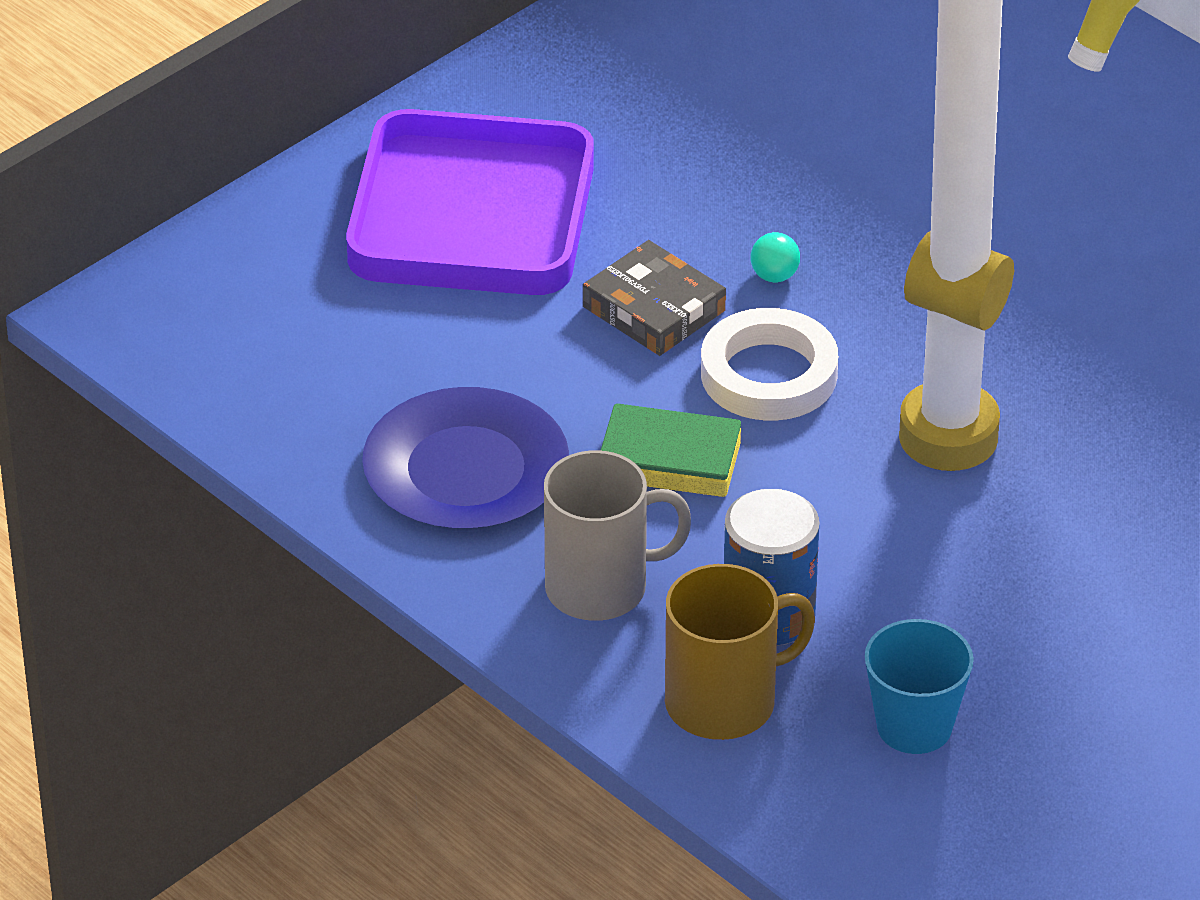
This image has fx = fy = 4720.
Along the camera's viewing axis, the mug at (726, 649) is 3.60 m out.
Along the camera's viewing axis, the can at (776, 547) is 3.67 m out.
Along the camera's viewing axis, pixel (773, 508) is 3.70 m out.
